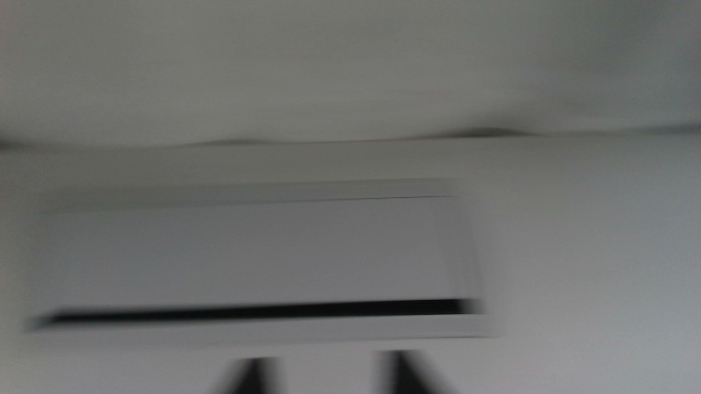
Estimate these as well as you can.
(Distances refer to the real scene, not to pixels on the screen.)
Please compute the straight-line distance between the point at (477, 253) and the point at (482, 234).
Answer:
1.7 cm
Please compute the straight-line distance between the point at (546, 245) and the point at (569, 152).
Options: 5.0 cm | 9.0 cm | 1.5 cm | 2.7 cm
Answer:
9.0 cm
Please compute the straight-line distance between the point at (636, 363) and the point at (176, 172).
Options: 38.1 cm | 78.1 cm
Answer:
38.1 cm
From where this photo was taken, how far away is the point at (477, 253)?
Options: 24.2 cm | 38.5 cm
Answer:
38.5 cm
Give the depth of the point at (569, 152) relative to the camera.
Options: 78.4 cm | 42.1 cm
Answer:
42.1 cm
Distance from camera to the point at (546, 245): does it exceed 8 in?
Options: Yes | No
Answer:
Yes
